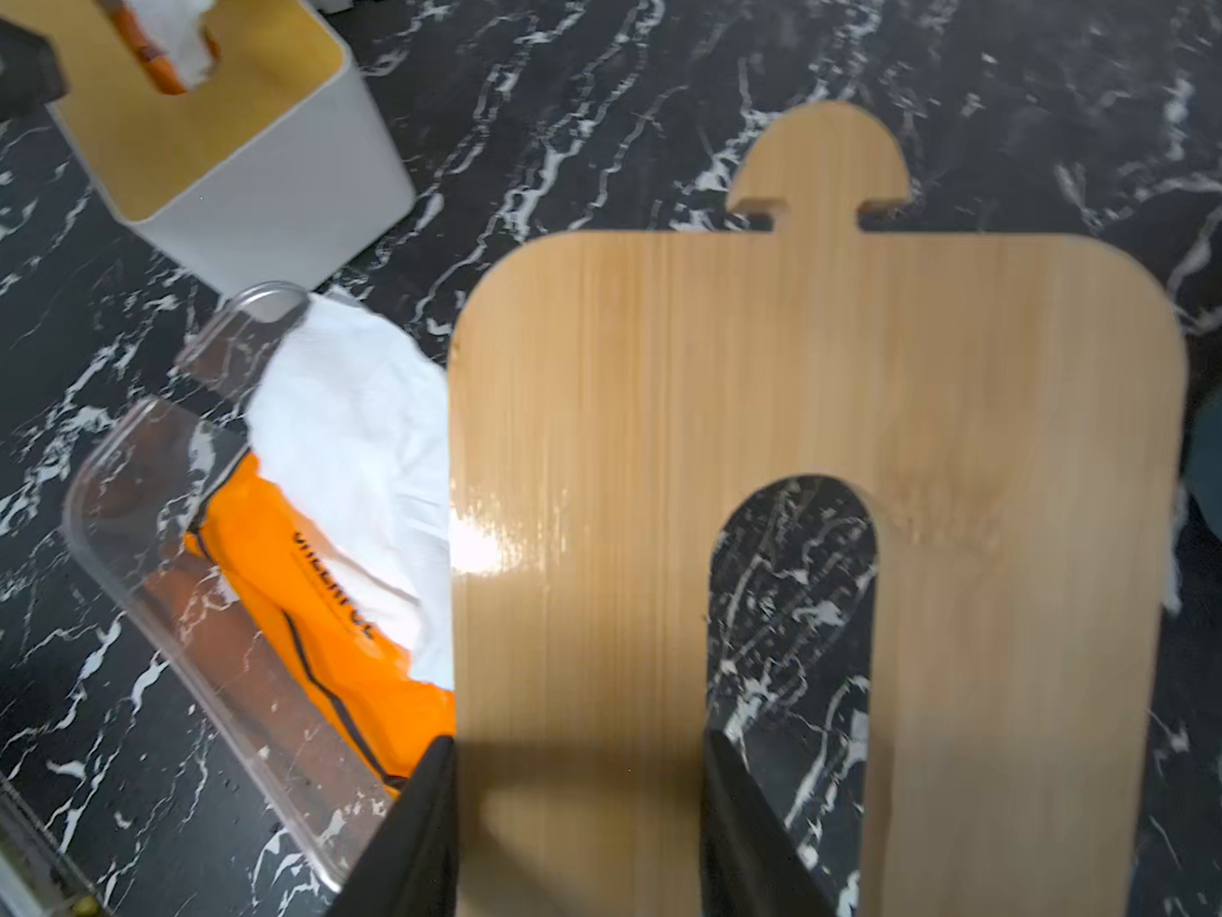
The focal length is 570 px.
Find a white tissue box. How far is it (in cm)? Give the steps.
Location: (251, 171)
Opposite edges: (90, 173), (327, 25)
Span in pixels = √((327 − 90)² + (173 − 25)²) = 279 px
Physical span ≈ 12.9 cm
Distance = focal length × physical span / span in pixels = 570 × 12.9 / 279 = 26.4 cm
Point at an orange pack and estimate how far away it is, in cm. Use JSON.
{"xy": [392, 713], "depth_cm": 19.9}
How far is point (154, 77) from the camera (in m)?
0.283
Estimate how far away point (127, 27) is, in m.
0.295
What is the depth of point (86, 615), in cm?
30.7
